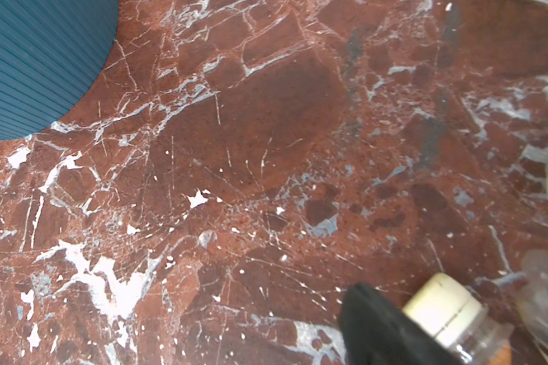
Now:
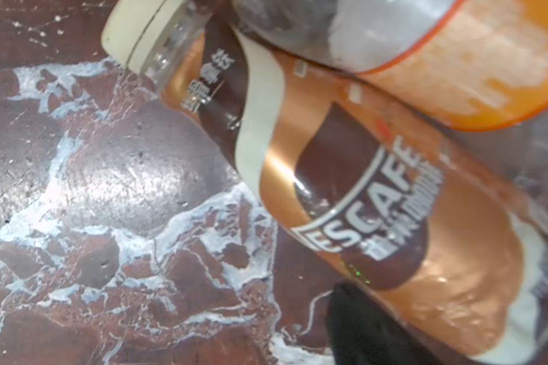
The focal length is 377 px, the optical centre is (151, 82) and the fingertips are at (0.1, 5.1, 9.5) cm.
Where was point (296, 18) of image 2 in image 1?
out of view
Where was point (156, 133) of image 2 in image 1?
out of view
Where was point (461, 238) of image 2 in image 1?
out of view
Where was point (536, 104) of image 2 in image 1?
out of view
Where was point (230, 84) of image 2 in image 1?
out of view
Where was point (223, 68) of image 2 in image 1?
out of view
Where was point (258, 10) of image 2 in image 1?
out of view
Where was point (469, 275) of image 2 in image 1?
out of view
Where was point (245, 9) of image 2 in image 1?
[541, 330]
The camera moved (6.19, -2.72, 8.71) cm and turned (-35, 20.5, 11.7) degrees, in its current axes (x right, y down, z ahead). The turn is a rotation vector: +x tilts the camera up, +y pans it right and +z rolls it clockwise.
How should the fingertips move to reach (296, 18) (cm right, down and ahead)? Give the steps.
Same point in image 1: out of view, so can't triangulate
Depth by eye ≈ 11.3 cm
Right of the camera = (x - centre x) × depth / focal length = (296 - 151) × 11.3 / 377 = 4.3 cm
Down from the camera = (y - centre y) × depth / focal length = (18 - 82) × 11.3 / 377 = -1.9 cm
Offset = (right, down, depth) - fingertips = (4.3, -1.9, 11.3) - (0.1, 5.1, 9.5) = (4.2, -7.0, 1.8) cm
Between the fingers? no
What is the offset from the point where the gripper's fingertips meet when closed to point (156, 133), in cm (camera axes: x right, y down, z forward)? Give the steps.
Same point in image 1: out of view, so can't triangulate
Depth by eye ≈ 16.8 cm
Right of the camera ≈ 0.2 cm
Down from the camera ≈ 2.1 cm
Offset = (right, down, depth) - fingertips = (0.2, 2.1, 16.8) - (0.1, 5.1, 9.5) = (0.1, -3.0, 7.3) cm
Between the fingers? no
